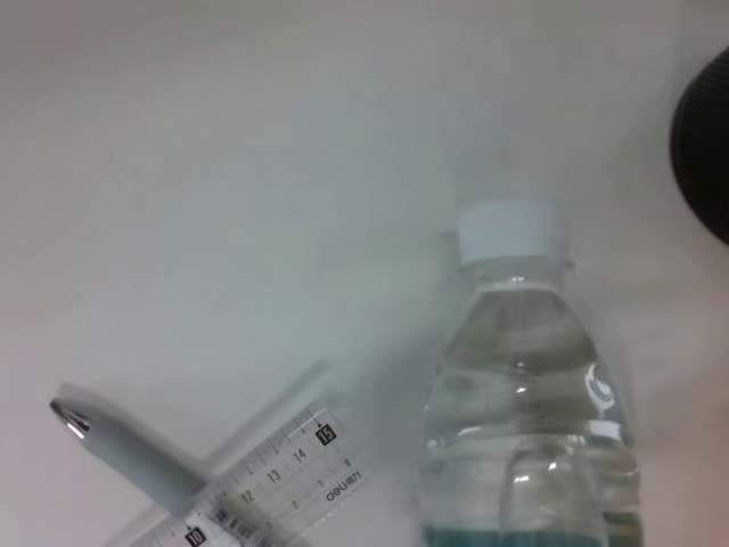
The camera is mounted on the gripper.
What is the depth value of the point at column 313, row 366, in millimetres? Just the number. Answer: 225
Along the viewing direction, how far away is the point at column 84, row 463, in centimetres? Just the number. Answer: 22.0
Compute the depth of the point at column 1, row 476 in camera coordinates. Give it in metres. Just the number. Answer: 0.219
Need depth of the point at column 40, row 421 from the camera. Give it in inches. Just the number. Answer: 8.7
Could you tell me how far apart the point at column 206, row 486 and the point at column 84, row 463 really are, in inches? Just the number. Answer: 1.6
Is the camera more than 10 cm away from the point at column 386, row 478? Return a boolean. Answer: true
